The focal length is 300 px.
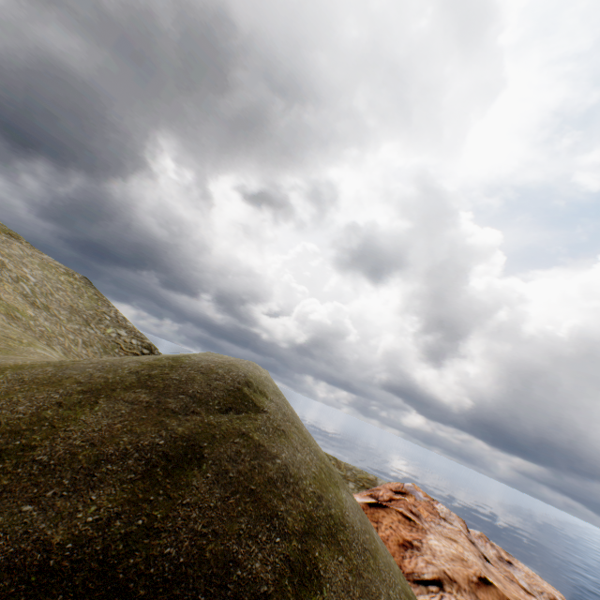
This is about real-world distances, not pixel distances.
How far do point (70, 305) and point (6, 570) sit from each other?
33305 millimetres

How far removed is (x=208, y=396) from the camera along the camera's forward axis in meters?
8.22

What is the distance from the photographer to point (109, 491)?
5.28m

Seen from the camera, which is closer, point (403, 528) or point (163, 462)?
point (163, 462)

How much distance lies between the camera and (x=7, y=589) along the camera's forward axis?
3859 mm

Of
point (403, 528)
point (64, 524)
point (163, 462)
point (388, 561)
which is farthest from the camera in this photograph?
point (403, 528)

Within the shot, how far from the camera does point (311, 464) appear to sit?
8.00 metres

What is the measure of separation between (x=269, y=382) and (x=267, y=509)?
500 centimetres

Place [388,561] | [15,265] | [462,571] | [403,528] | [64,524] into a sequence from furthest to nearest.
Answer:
[15,265], [403,528], [462,571], [388,561], [64,524]

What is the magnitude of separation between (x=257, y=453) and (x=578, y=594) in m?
115

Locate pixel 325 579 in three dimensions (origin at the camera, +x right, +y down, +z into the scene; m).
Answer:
(0.47, 5.11, 5.48)

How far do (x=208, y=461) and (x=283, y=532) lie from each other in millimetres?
2012

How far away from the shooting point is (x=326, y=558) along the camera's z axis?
19.2ft

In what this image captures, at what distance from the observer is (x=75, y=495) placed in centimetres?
508

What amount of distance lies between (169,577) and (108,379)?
5346 millimetres

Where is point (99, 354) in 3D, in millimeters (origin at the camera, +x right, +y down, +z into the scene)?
(-18963, 5196, 28422)

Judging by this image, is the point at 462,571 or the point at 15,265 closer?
the point at 462,571

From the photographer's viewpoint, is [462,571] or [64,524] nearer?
[64,524]

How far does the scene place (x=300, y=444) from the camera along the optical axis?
27.6ft

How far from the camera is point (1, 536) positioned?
4.30 m

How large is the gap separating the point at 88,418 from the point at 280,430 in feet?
15.0

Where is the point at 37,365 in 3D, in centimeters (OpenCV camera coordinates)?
(-766, 190, 873)

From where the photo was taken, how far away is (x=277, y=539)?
556 cm
